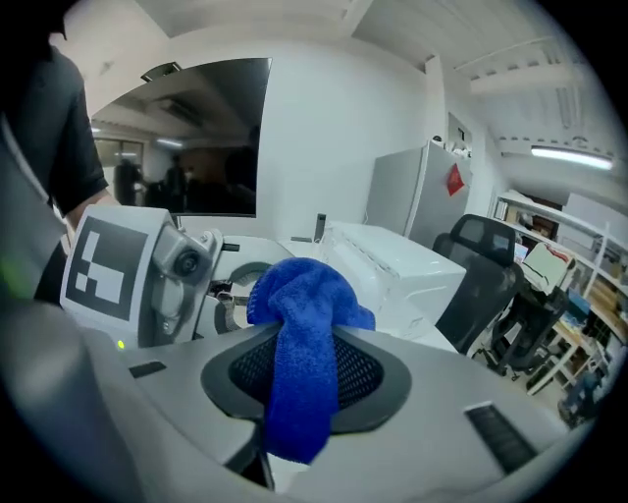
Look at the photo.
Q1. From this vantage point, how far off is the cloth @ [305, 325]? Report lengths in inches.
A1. 3.5 inches

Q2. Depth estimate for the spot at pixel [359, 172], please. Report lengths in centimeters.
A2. 104.4 centimeters

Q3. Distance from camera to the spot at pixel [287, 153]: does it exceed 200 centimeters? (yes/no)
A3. No

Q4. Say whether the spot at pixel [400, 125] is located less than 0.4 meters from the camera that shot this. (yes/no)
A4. No

